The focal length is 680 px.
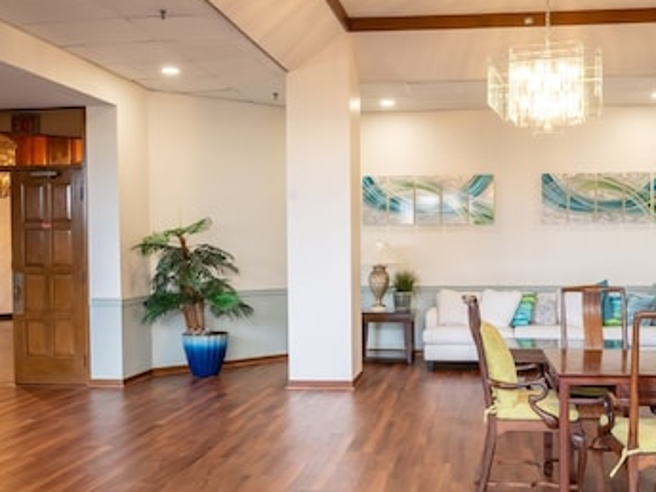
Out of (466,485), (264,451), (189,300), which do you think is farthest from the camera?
(189,300)

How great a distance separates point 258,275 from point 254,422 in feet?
9.36

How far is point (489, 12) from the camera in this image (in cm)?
607

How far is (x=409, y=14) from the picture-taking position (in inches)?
244

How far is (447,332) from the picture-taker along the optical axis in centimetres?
741

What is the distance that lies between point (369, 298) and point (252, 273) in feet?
4.99

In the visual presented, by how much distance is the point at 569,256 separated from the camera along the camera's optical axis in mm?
8116

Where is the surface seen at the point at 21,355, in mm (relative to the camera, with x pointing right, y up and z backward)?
(-3076, -1115, -7193)

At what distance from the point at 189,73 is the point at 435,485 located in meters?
4.59

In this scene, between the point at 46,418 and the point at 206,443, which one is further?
the point at 46,418

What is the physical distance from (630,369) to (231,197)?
5555 mm

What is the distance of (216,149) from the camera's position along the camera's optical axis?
783cm

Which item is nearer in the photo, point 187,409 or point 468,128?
point 187,409

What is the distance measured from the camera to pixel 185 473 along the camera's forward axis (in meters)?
4.18

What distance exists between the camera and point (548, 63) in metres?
4.55

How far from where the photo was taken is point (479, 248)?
8.34m

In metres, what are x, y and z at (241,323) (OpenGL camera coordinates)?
(-0.98, -0.89, -7.93)

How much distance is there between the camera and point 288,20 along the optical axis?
17.9 feet

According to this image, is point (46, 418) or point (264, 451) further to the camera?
point (46, 418)

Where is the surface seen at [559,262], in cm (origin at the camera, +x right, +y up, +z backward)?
(286, -20, -815)

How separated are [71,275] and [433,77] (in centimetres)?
412

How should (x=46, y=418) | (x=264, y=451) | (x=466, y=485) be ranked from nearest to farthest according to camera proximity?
(x=466, y=485) < (x=264, y=451) < (x=46, y=418)

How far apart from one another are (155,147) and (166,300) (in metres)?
1.68
